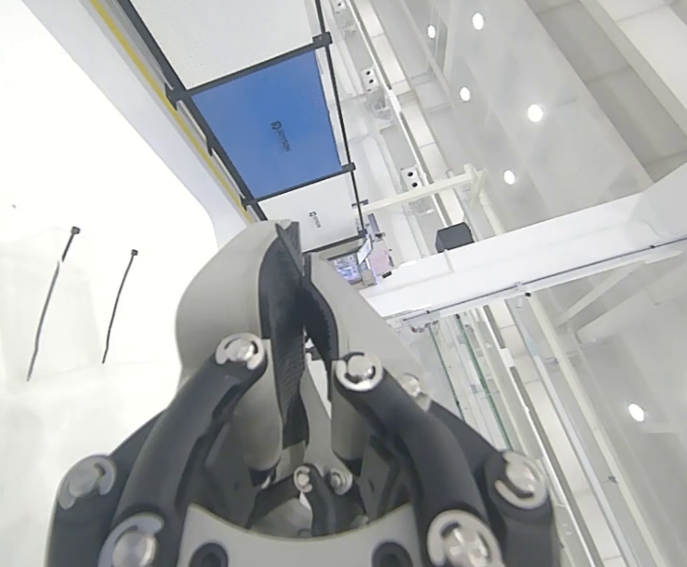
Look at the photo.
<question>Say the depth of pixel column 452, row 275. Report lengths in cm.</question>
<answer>Pixel column 452, row 275 sits about 307.6 cm away.</answer>
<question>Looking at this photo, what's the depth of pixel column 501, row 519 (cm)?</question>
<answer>About 7.5 cm.</answer>
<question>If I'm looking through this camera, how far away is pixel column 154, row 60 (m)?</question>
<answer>1.527 m or so.</answer>
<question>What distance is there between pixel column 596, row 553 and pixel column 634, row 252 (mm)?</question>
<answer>Straight line: 3228 mm.</answer>
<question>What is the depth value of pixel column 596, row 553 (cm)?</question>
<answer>The depth is 457.3 cm.</answer>
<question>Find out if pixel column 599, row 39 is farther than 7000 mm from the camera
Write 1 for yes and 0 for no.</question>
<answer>0</answer>
